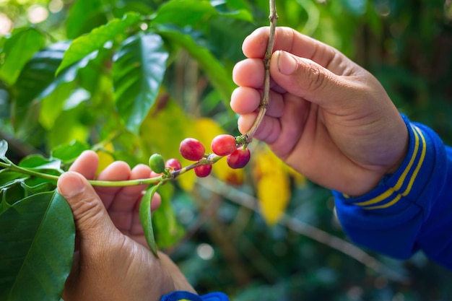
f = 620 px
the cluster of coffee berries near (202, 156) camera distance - 0.406 m
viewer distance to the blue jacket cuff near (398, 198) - 0.470 m
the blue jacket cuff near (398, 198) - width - 0.101 m
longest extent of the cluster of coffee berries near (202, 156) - 0.065 m
